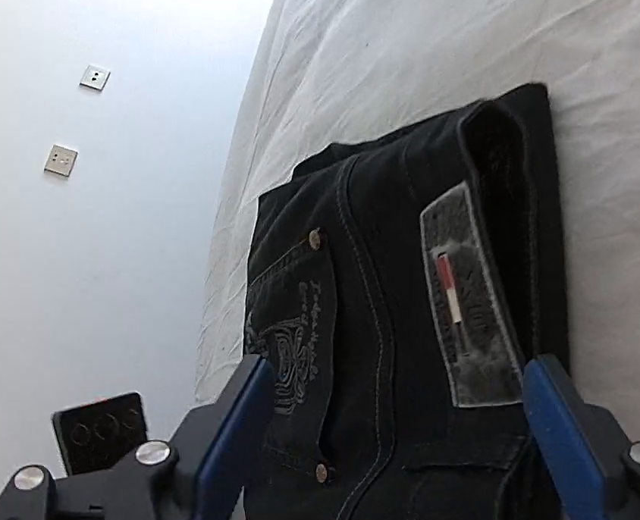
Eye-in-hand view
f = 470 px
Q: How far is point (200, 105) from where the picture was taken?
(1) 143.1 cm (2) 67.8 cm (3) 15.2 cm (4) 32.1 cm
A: 1
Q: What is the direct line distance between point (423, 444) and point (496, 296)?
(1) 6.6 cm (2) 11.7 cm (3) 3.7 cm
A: 1
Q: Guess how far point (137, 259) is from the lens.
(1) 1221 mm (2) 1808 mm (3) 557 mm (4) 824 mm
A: 1
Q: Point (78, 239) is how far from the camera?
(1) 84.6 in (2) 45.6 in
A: 2
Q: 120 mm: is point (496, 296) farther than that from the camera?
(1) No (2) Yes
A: 2
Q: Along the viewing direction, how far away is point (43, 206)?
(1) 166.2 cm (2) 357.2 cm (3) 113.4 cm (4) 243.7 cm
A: 3
